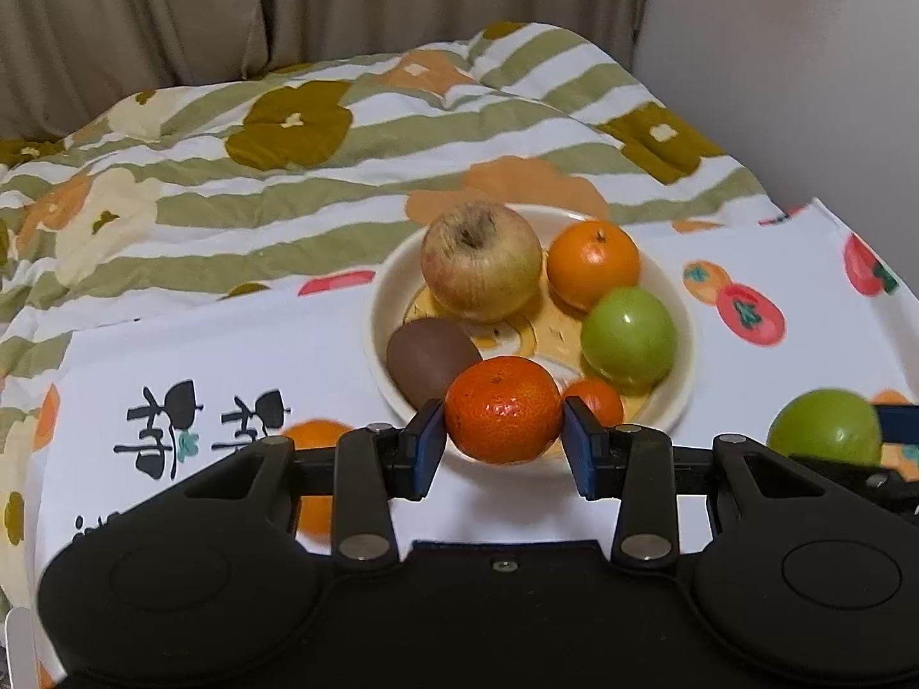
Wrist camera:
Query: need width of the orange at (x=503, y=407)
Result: 3.6 cm
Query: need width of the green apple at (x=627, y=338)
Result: 5.4 cm
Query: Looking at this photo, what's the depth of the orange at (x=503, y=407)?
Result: 14.0 cm
